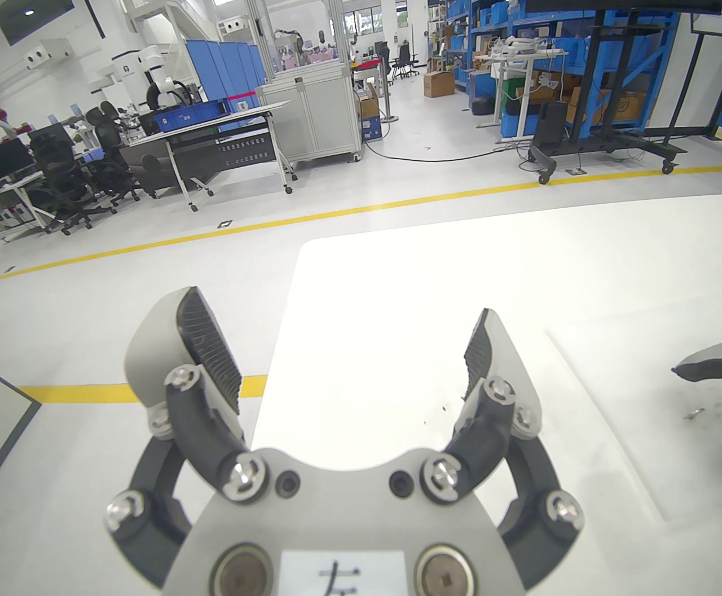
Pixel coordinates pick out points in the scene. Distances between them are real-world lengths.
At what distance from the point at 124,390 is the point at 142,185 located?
3.076 m

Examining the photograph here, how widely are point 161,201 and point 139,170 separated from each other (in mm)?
417

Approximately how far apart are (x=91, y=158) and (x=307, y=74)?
3361mm

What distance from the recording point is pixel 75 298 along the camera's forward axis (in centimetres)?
201.8

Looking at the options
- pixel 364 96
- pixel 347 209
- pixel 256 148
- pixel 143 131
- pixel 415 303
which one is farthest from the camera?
pixel 364 96

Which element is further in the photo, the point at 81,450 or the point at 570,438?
the point at 81,450

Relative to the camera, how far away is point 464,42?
482.1 cm

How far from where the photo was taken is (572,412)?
9.84 inches

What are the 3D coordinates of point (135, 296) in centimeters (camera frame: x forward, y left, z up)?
(187.8, 154.4, 1.8)

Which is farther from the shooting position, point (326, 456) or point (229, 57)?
point (229, 57)

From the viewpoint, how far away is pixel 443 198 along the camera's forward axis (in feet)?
6.863

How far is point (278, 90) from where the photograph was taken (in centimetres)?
261.3

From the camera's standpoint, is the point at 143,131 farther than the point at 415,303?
Yes

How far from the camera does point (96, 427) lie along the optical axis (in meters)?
1.185

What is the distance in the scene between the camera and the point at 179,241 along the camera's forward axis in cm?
233.1

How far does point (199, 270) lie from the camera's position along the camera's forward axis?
6.349 ft

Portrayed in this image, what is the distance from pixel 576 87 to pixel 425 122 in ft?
6.515

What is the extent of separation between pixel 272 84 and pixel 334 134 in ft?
2.483

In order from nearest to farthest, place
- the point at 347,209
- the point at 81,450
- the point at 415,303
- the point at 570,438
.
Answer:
the point at 570,438, the point at 415,303, the point at 81,450, the point at 347,209

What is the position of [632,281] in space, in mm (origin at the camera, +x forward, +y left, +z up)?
(339, -380, 22)

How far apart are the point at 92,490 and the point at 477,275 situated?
5.209 ft

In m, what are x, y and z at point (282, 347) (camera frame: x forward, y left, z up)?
(0.364, 0.091, -0.066)

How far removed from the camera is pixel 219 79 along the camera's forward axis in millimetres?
5665
